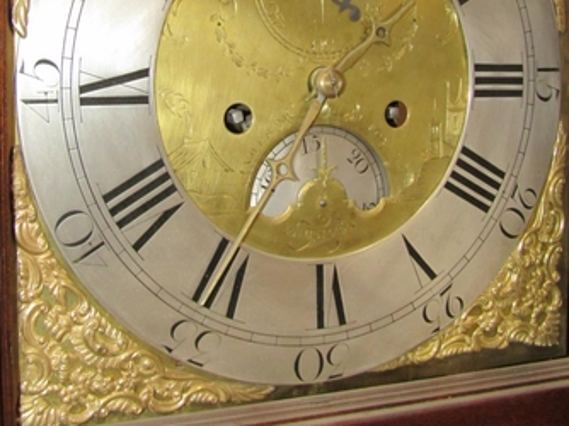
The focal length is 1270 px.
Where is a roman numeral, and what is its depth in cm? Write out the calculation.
Position in the image: (222, 280)
Opposite edges: (227, 239), (227, 317)
Size in the image = 317 - 239 = 78 px
Physical size ≈ 3.8 cm
Depth = focal length × physical size / size in the image = 1270 × 3.8 / 78 = 61.9 cm
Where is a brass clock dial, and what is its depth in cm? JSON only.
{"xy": [288, 82], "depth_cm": 62.2}
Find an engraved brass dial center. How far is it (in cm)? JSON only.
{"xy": [302, 63], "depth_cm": 62.5}
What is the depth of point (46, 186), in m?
0.58
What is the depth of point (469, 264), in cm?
65.6
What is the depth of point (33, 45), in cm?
58.0
